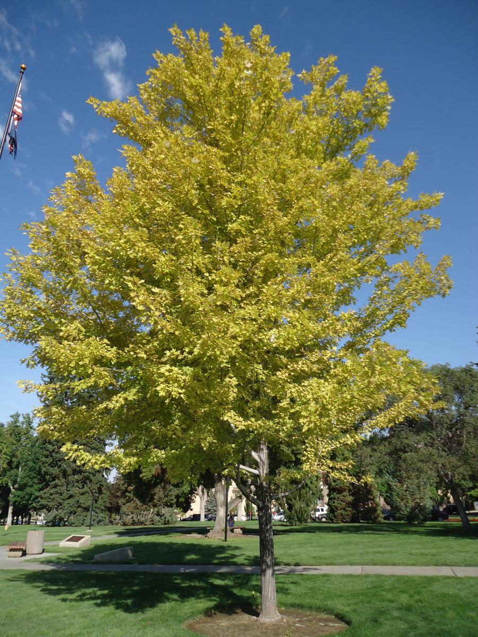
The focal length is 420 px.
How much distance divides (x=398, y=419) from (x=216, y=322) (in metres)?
3.56

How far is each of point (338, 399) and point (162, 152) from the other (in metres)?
5.00

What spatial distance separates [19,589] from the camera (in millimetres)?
10297

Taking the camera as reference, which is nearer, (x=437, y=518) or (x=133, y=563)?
(x=133, y=563)

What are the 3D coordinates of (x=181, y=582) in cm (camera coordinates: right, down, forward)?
(-151, 697, 1116)

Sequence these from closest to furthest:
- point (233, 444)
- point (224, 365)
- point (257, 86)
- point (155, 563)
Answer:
point (224, 365) < point (233, 444) < point (257, 86) < point (155, 563)

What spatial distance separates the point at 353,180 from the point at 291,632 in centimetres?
771

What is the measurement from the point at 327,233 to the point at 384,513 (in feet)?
162

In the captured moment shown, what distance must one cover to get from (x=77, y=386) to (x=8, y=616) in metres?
5.19

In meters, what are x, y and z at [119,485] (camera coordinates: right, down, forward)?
(-12.51, 17.45, 44.19)

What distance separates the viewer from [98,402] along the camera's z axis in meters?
7.54

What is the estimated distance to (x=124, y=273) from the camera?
23.1 feet

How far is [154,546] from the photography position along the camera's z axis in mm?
19109

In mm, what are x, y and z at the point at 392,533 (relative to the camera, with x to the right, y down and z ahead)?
(8349, 11734, 23047)

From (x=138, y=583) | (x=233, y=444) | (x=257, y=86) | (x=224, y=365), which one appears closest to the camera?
(x=224, y=365)

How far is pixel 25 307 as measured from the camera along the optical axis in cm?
743

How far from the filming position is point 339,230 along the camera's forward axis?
298 inches

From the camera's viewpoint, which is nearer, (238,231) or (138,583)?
(238,231)

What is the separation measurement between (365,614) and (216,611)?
286cm

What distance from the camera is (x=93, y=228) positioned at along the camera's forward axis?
752 centimetres

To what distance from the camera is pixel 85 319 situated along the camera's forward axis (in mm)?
7574

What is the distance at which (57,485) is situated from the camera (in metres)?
39.7

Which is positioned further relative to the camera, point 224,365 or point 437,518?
point 437,518
